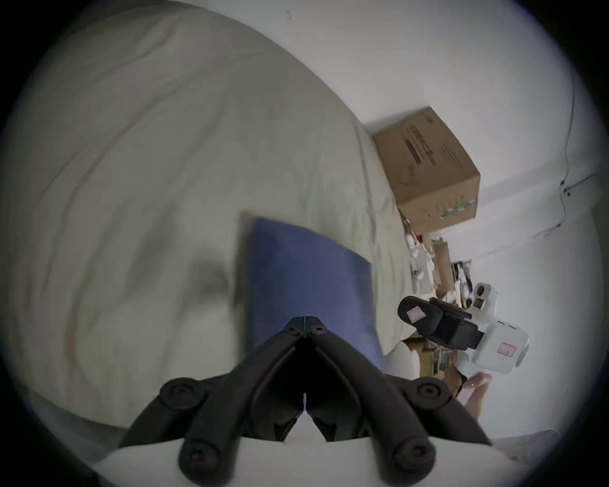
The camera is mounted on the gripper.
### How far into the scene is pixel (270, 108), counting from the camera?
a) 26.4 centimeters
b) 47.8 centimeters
a

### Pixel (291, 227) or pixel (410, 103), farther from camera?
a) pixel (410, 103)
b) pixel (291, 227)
a

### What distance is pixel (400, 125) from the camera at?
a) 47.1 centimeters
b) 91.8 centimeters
b

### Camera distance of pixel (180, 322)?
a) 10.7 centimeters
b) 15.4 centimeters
a

